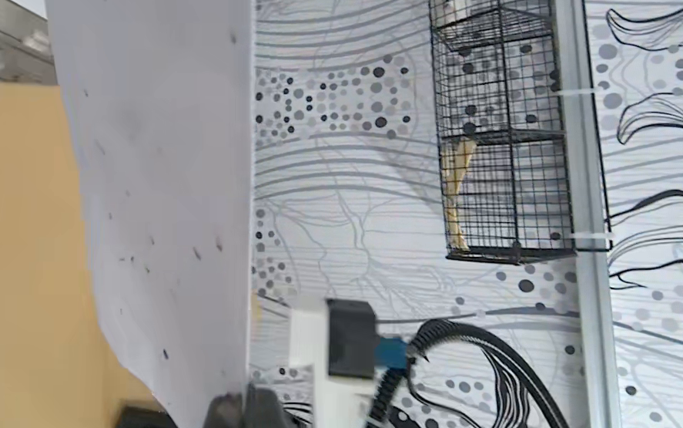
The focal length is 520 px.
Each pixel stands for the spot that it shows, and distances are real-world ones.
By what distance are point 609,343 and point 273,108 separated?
1.624 feet

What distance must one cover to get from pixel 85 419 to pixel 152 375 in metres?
0.197

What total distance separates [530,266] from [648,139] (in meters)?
0.188

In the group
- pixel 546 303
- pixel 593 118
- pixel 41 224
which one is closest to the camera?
pixel 41 224

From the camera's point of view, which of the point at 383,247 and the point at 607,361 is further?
the point at 383,247

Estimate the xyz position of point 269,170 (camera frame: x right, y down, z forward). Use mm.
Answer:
(-115, -64, 810)

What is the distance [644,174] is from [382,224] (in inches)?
11.90

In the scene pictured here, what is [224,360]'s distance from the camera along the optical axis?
9.6cm

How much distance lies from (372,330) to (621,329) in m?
0.503

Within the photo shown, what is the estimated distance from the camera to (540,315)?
714 mm

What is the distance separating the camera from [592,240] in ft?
2.178

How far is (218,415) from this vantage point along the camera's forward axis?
0.088 meters

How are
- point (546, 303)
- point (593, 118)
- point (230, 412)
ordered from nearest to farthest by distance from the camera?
point (230, 412), point (593, 118), point (546, 303)

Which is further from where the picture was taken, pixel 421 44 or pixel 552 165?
pixel 421 44

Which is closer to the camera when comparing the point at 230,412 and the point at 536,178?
the point at 230,412

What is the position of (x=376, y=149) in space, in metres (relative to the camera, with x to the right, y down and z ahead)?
(0.043, -0.088, 0.761)

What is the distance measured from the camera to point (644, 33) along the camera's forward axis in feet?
2.167

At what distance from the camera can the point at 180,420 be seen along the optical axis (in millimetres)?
116

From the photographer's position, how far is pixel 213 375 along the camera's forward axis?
0.100 meters

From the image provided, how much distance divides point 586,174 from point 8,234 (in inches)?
23.76

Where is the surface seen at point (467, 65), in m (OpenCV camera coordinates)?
(0.158, -0.185, 0.707)

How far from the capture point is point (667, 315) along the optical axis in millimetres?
676

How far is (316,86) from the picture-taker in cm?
78.1
